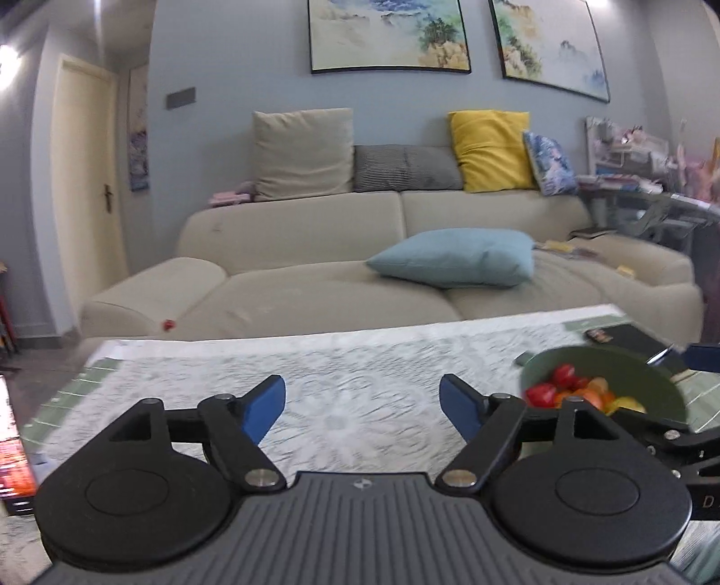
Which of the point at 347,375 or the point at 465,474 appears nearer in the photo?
the point at 465,474

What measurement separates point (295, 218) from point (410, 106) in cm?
76.9

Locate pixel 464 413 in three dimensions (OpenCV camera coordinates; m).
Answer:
(0.037, 0.041, 0.114)

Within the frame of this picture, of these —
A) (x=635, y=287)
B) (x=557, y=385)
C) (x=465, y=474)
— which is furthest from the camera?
(x=635, y=287)

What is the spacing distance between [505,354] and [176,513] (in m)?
0.544

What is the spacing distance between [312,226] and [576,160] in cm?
148.6

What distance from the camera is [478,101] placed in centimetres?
139.0

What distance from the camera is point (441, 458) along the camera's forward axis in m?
0.317

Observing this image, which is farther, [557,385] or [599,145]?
[599,145]

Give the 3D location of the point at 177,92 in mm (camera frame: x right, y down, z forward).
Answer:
(-947, -1064, 1283)

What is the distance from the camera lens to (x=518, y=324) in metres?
0.625

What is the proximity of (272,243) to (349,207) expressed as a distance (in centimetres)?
34.8

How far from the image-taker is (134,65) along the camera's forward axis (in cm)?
192.4

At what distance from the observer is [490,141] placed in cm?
134.1

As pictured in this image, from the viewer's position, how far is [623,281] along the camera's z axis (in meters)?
0.810

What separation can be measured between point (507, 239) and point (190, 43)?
1792 mm

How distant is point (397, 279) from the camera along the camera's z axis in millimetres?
930

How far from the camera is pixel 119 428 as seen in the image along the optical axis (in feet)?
0.230

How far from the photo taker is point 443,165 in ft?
4.532

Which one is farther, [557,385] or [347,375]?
[347,375]

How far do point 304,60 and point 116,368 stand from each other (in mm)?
1512

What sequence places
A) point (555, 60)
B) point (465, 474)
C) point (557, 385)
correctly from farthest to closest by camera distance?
point (555, 60) > point (557, 385) > point (465, 474)

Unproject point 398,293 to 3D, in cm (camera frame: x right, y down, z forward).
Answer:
(9.1, -1.7, 83.7)
